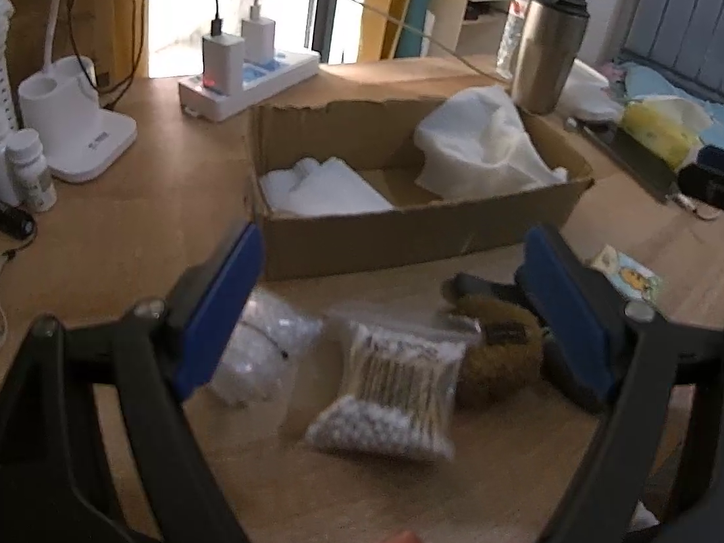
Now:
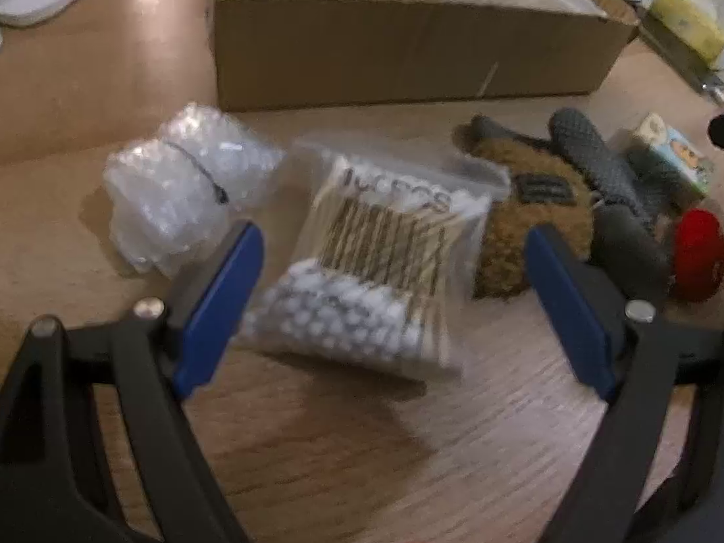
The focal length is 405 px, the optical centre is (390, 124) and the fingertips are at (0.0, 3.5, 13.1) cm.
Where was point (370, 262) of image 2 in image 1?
[387, 394]
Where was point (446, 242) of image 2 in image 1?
[434, 378]
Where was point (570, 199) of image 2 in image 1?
[524, 338]
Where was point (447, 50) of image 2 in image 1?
[434, 232]
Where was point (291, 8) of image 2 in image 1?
[319, 225]
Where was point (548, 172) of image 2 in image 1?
[508, 320]
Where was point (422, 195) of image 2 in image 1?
[418, 349]
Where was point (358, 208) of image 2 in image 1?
[377, 361]
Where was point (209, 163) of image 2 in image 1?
[275, 335]
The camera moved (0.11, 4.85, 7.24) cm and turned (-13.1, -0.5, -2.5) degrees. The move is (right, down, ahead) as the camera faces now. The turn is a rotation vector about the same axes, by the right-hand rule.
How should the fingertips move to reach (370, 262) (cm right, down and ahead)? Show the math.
Match in image 1: (387, 394)
Lens distortion: too large to triangulate
Estimated depth ≈ 11.6 cm
Right of the camera = (x − centre x) × depth / focal length = (370 − 390) × 11.6 / 405 = -0.6 cm
Down from the camera = (y − centre y) × depth / focal length = (262 − 124) × 11.6 / 405 = 4.0 cm
From the fingertips = (right, down, depth) − fingertips = (-0.6, 4.0, 11.6) − (0.0, 3.5, 13.1) = (-0.6, 0.5, -1.5) cm
Would the fingertips close on that exact spot? yes
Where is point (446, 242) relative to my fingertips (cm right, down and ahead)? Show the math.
Match in image 1: (434, 378)
Lens distortion: too large to triangulate
Estimated depth ≈ 12.7 cm
Right of the camera = (x − centre x) × depth / focal length = (446 − 390) × 12.7 / 405 = 1.8 cm
Down from the camera = (y − centre y) × depth / focal length = (242 − 124) × 12.7 / 405 = 3.7 cm
From the fingertips = (right, down, depth) − fingertips = (1.8, 3.7, 12.7) − (0.0, 3.5, 13.1) = (1.8, 0.2, -0.4) cm
Would the fingertips close on that exact spot? yes
